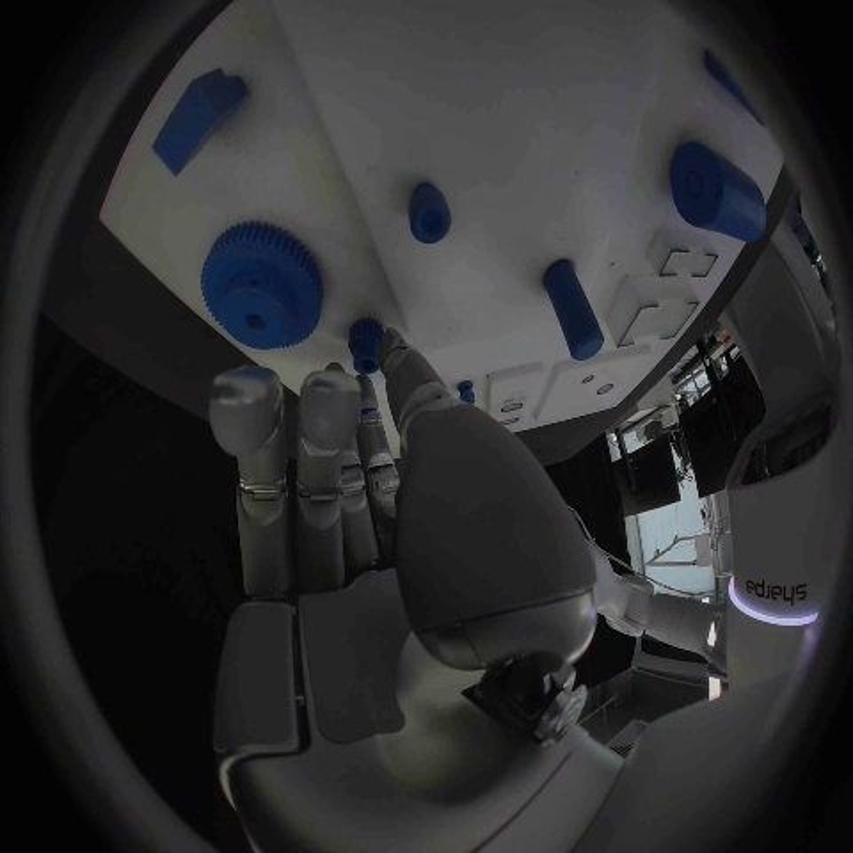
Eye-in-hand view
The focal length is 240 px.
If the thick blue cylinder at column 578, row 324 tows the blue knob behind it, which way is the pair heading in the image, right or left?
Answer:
right
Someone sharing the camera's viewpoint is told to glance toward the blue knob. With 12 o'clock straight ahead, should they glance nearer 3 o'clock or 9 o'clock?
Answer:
9 o'clock
